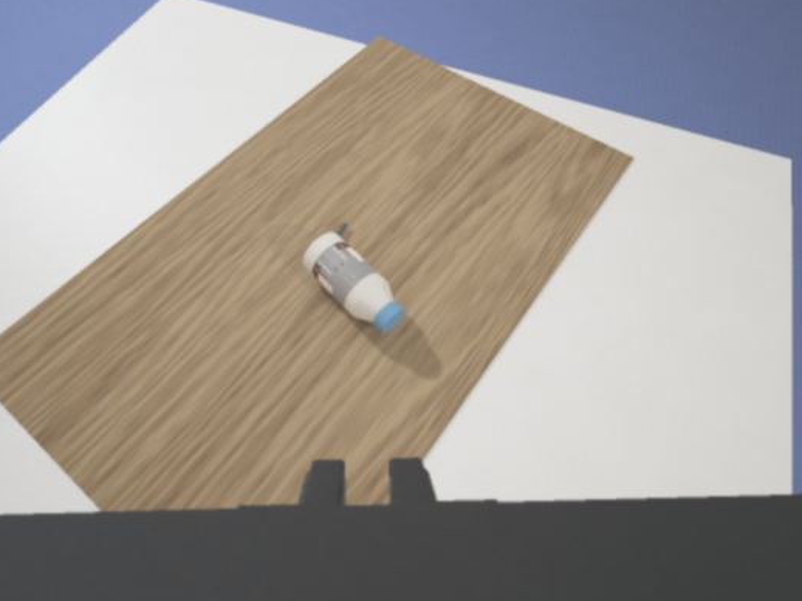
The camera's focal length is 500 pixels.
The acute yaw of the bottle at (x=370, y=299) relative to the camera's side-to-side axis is 46°.
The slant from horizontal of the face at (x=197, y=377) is 0°.
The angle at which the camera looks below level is 61°.
